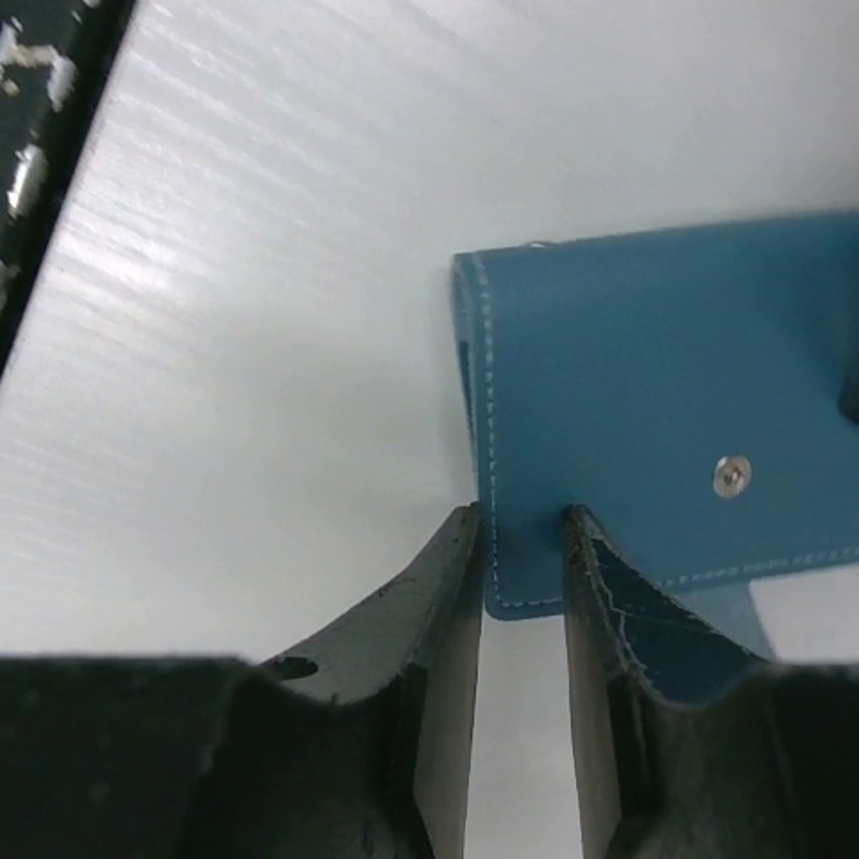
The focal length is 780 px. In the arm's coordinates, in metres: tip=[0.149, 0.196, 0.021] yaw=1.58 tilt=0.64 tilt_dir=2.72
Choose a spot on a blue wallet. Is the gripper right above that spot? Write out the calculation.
Blue wallet: pixel (668, 348)
Where the gripper would land: (521, 518)
Offset right in the image: about 0.029 m
Offset up in the image: about 0.032 m
Image right, in the arm's axes = (cos(yaw), sin(yaw)) = (cos(1.58), sin(1.58)) = (-0.009, 1.000)
Image up, in the arm's axes = (-sin(yaw), cos(yaw)) = (-1.000, -0.009)
Move = offset right * image right + offset up * image up = 0.029 * (-0.009, 1.000) + 0.032 * (-1.000, -0.009) = (-0.032, 0.029) m
New position = tip + move = (0.149, 0.196) + (-0.032, 0.029) = (0.117, 0.225) m
Distance to move = sqrt((-0.032)^2 + 0.029^2) = 0.043 m
Lined up (within 0.02 m)? 0.043 >= 0.02, so no
